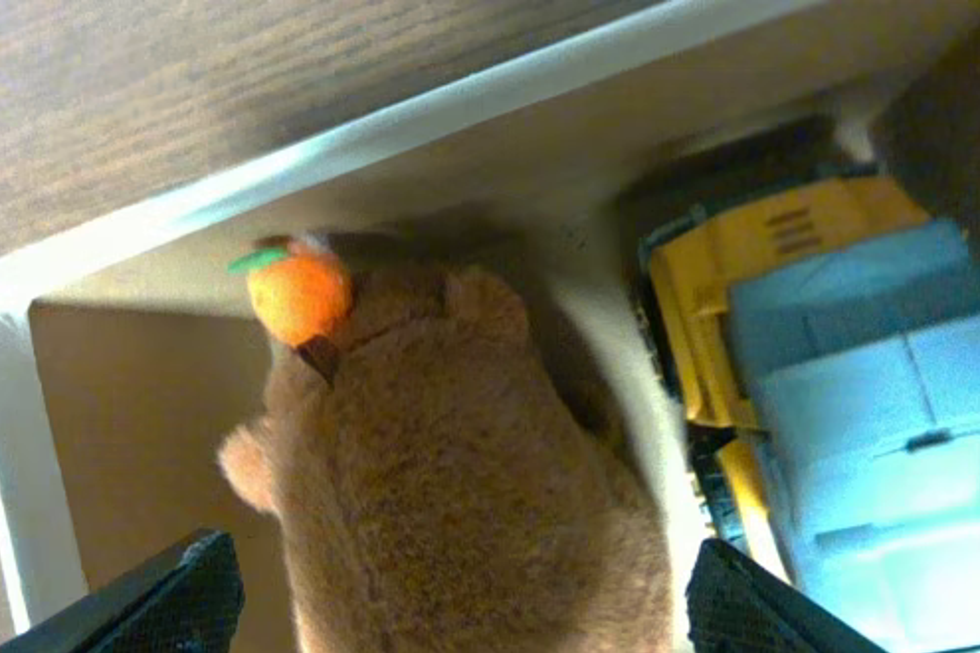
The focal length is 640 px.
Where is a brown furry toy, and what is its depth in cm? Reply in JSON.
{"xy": [472, 525], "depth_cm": 10.4}
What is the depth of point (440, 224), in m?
0.146
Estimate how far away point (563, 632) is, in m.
0.104
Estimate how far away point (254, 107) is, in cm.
20.8
